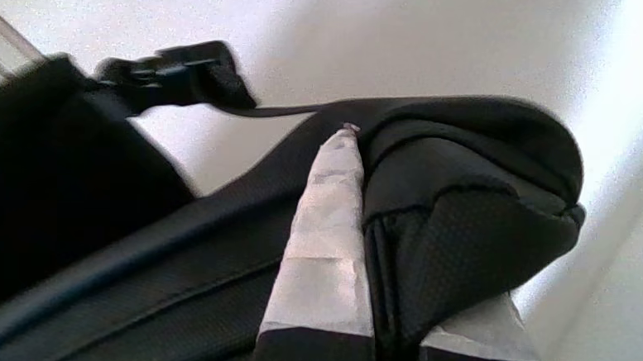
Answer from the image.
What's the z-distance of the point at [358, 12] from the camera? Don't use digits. fifty-two centimetres
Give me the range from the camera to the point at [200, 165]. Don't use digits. forty-seven centimetres
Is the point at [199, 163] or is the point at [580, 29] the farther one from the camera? the point at [580, 29]
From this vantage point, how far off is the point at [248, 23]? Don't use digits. fifty centimetres
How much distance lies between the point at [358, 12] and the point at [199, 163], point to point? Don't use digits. twenty-one centimetres
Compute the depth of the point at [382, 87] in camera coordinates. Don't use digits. fifty-two centimetres
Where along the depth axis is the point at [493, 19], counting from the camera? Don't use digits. fifty-five centimetres
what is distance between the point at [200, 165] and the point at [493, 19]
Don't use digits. thirty-three centimetres
